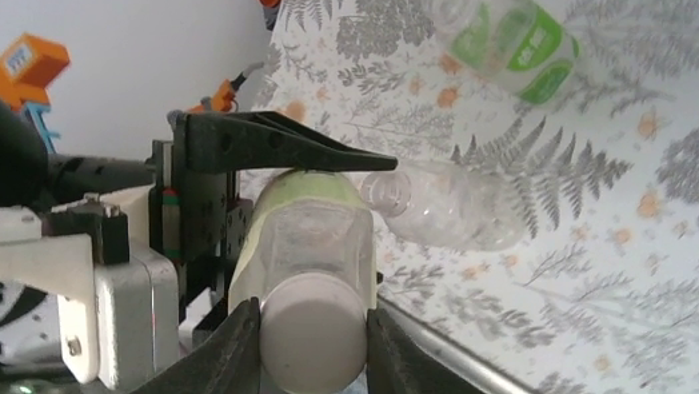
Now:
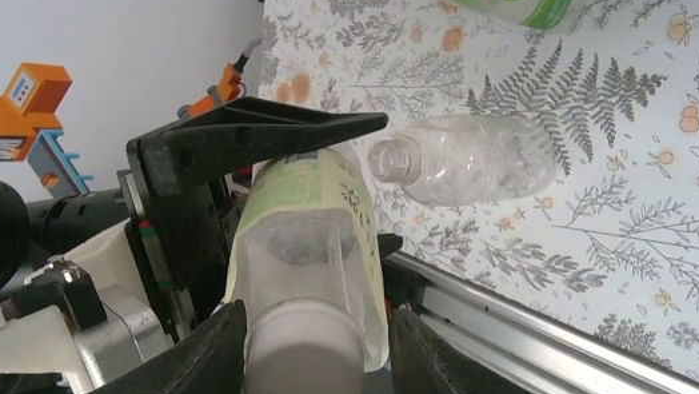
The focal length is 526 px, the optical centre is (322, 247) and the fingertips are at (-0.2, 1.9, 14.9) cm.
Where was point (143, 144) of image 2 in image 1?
[192, 119]
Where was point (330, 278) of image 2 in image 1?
[344, 260]
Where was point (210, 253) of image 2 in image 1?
[212, 240]
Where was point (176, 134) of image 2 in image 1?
[222, 119]
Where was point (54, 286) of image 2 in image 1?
[91, 217]
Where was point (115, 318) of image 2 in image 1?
[137, 263]
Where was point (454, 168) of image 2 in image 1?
[435, 211]
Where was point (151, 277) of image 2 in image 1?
[160, 244]
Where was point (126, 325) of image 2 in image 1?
[147, 270]
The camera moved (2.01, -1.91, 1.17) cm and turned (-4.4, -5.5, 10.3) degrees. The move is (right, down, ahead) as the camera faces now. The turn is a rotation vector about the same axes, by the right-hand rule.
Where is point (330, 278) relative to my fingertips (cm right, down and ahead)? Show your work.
In image 1: (344, 260)
Lens distortion: small
Without the rotation = (344, 260) rotated by (4.4, 5.5, -10.3) degrees = (393, 211)
Parallax in y = 211 - 278 = -67 px
Pixels from centre = 211 - 247 = -36 px
Depth = (focal length * move down - pixels from centre * move ahead) / parallax = (526 * (-1.91) - (-36) * 1.17) / (-67) = (-1004.66 - (-42.12)) / (-67) = -962.54 / (-67) = 14.4 cm
Right of the camera = (x - centre x) * depth / focal length = (330 - 322) * 14.4 / 526 = 0.2 cm
Down from the camera = (y - centre y) * depth / focal length = (278 - 247) * 14.4 / 526 = 0.8 cm
From the fingertips = (right, down, depth) - fingertips = (0.2, 0.8, 14.4) - (-0.2, 1.9, 14.9) = (0.4, -1.1, -0.5) cm
Between the fingers? maybe
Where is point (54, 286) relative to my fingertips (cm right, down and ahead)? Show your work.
In image 1: (91, 217)
Lens distortion: small
Without the rotation = (91, 217) rotated by (4.4, 5.5, -10.3) degrees = (143, 214)
Parallax in x = 143 - 54 = 89 px
Pixels from centre = 143 - 322 = -179 px
Depth = (focal length * move right - pixels from centre * move ahead) / parallax = (526 * 2.01 - (-179) * 1.17) / 89 = (1057.26 - (-209.43)) / 89 = 1266.69 / 89 = 14.2 cm
Right of the camera = (x - centre x) * depth / focal length = (54 - 322) * 14.2 / 526 = -7.2 cm
Down from the camera = (y - centre y) * depth / focal length = (286 - 247) * 14.2 / 526 = 1.1 cm
From the fingertips = (right, down, depth) - fingertips = (-7.2, 1.1, 14.2) - (-0.2, 1.9, 14.9) = (-7.0, -0.8, -0.7) cm
Between the fingers? no
